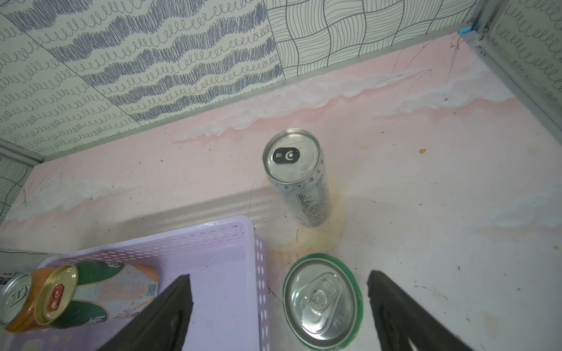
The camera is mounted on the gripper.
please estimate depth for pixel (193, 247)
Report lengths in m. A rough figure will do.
0.30 m

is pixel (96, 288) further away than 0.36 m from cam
nope

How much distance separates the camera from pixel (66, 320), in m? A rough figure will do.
0.21 m

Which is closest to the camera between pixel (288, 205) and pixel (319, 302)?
pixel (319, 302)

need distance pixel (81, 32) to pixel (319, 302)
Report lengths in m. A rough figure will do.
0.55 m

